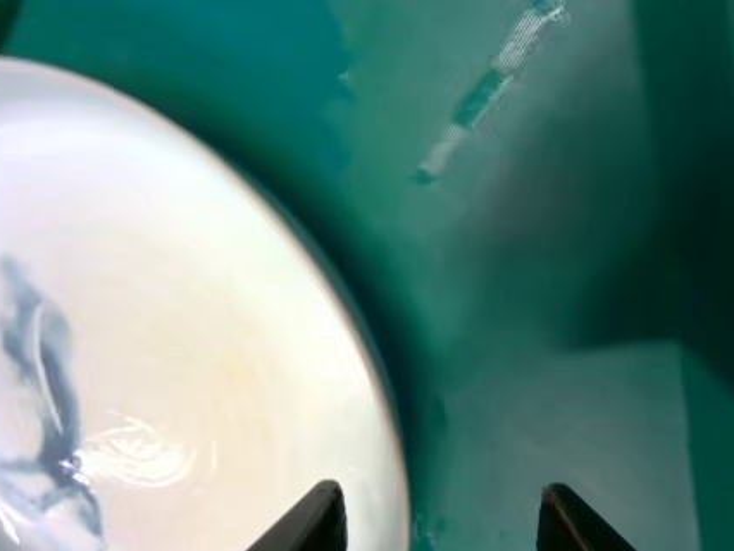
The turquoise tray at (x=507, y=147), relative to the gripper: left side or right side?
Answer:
right
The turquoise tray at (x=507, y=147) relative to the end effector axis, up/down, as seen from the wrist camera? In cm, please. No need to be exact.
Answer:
5 cm up in the tool frame.
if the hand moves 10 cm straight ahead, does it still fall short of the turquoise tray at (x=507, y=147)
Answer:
no
